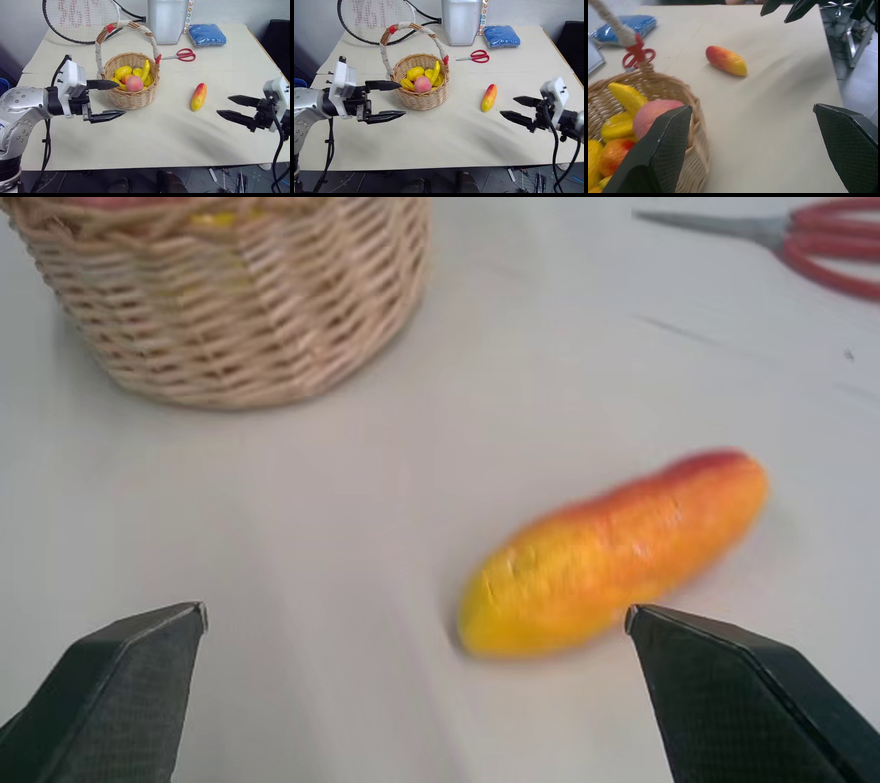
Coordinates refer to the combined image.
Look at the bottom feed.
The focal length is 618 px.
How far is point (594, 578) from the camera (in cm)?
20.5
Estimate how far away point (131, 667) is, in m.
0.074
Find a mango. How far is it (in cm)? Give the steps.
Location: (614, 552)
Opposite edges: (459, 639), (760, 466)
Size in the image = √((760 - 459)² + (639 - 466)²) = 347 px
Actual size ≈ 11.9 cm
Depth = focal length × actual size / size in the image = 618 × 11.9 / 347 = 21.2 cm
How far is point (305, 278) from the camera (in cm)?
26.4
